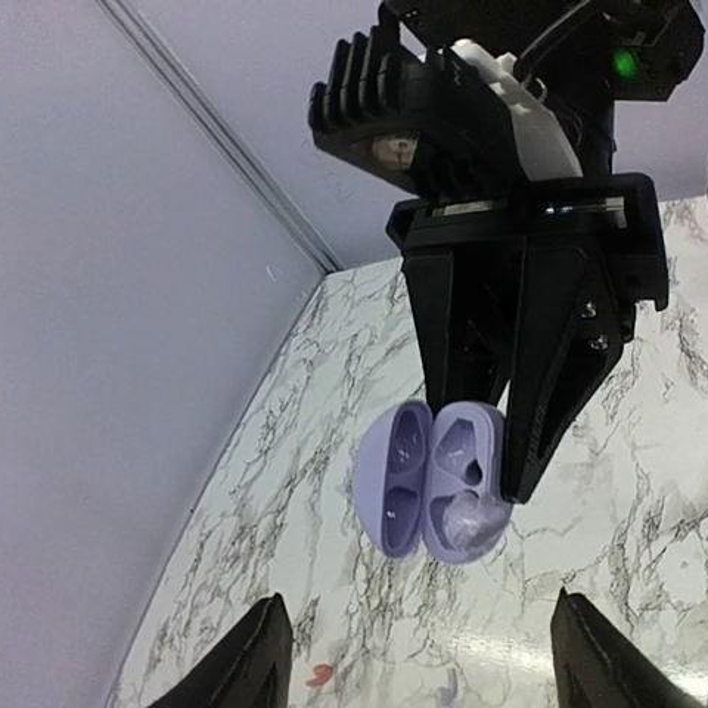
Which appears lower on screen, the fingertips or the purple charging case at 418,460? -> the fingertips
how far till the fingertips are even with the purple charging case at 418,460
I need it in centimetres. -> 5.8
